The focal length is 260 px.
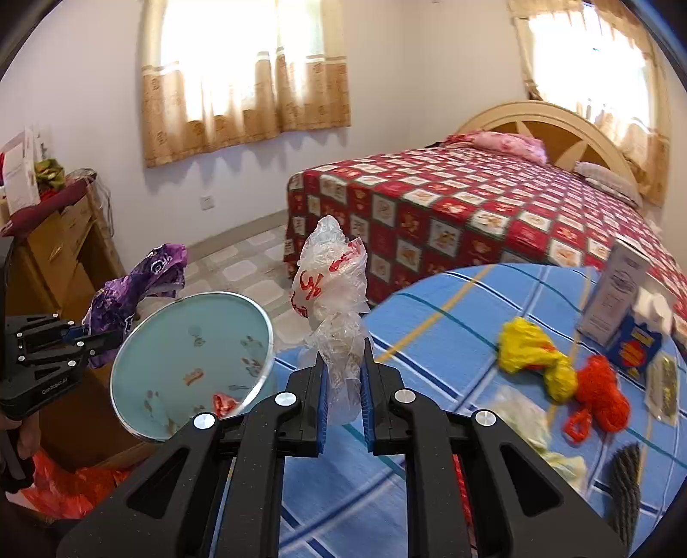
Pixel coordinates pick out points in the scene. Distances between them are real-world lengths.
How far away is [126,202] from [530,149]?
2697 mm

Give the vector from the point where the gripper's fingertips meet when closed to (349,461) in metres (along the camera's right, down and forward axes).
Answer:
(0.005, 0.085, 0.020)

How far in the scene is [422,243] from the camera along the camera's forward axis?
665 mm

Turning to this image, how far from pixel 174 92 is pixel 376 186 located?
4.272ft

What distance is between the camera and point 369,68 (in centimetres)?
178.0

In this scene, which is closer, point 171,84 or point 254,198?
point 171,84

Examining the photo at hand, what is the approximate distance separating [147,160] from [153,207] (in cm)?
31.1

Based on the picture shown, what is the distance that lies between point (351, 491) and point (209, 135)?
5.411ft

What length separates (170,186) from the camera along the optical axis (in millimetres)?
1290

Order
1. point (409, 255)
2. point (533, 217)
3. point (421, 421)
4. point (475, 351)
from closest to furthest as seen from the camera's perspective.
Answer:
point (421, 421) < point (475, 351) < point (533, 217) < point (409, 255)

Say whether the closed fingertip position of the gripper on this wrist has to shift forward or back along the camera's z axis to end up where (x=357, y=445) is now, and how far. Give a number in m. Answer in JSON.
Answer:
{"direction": "forward", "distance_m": 0.031}

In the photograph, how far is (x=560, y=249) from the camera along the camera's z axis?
40.5 centimetres

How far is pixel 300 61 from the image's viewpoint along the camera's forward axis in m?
1.376

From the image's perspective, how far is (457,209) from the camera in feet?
1.864

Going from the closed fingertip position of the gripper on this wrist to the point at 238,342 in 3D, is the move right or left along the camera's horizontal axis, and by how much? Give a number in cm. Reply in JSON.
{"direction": "left", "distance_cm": 15.5}

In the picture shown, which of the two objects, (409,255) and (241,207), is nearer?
(409,255)

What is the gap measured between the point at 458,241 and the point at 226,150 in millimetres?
1514

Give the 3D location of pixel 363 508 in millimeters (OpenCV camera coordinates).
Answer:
(15, 143, 121)

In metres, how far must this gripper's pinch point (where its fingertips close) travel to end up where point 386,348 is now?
0.115

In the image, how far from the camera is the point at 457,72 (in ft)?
5.822

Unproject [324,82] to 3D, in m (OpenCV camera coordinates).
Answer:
(-0.114, -1.465, 1.546)

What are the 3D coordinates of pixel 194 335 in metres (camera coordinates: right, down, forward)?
(-0.221, 0.082, 0.354)

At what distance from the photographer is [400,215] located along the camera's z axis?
0.684 m

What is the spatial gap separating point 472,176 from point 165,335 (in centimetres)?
104.9

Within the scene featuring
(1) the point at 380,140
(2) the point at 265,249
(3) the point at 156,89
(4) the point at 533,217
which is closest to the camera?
(4) the point at 533,217

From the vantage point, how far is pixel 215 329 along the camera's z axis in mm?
363

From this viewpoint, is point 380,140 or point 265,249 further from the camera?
point 380,140
